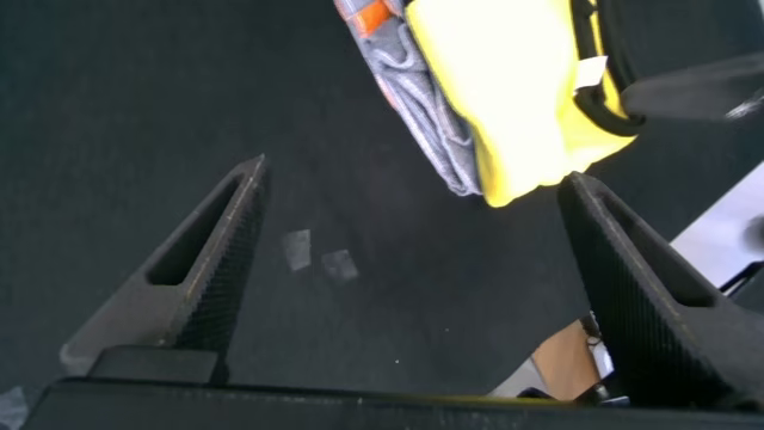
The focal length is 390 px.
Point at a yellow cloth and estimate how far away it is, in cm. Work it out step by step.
Position in the image: (497, 43)
Edges: (454, 105), (576, 52)
Apparent span = sqrt((576 - 454)**2 + (105 - 52)**2) = 133 px
Real span ~ 9.2 cm
Distance from the camera = focal length * real span / apparent span = 390 * 9.2 / 133 = 27.0 cm
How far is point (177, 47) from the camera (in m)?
0.265
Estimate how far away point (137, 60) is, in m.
0.258
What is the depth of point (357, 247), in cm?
30.6
